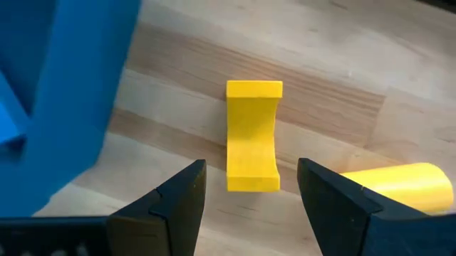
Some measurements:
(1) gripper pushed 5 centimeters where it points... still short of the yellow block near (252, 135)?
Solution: no
